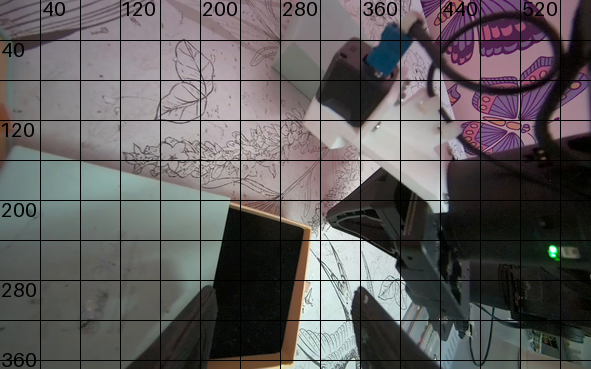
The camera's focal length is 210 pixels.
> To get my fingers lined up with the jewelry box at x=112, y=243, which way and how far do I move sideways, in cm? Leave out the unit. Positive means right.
-7.8
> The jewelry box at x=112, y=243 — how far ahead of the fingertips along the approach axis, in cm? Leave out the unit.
1.0
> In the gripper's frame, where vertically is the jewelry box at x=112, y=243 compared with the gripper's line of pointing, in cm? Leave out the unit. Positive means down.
-2.2
